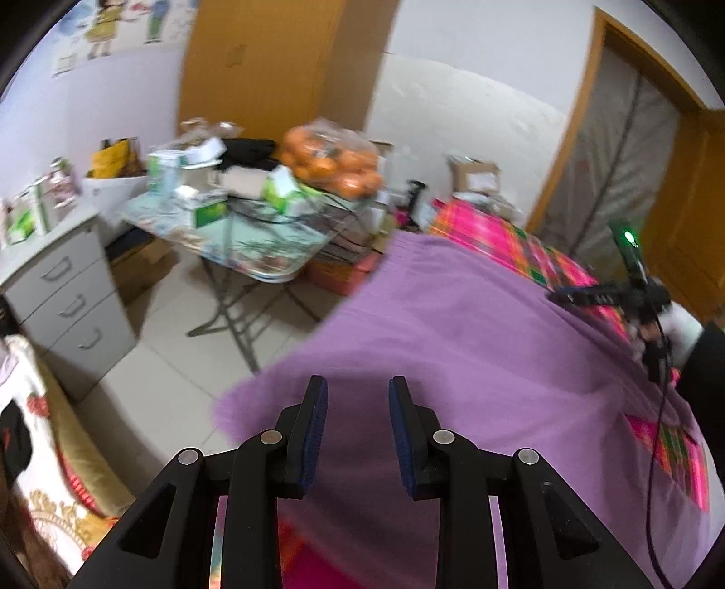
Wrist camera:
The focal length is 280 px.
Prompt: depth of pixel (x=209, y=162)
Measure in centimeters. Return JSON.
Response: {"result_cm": 44.8}

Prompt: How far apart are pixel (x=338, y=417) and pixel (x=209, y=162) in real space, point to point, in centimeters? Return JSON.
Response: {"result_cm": 55.6}

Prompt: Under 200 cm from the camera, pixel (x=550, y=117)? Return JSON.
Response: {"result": true}

